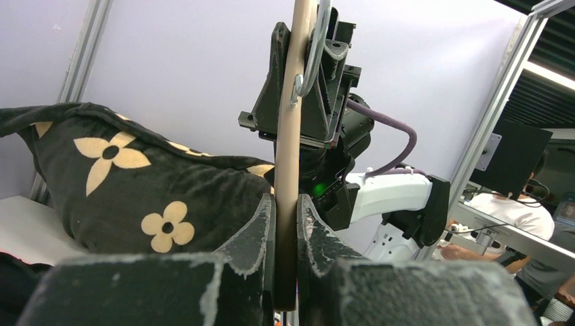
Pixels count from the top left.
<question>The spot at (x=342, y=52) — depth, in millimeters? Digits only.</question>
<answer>235</answer>
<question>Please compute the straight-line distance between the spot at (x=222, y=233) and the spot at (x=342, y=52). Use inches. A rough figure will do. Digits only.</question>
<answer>17</answer>
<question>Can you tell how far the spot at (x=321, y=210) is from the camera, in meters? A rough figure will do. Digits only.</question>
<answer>0.33</answer>
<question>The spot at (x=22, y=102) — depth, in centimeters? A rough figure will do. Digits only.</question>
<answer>66</answer>
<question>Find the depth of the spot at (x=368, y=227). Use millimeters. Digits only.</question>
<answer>788</answer>
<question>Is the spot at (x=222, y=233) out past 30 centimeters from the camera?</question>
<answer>yes</answer>
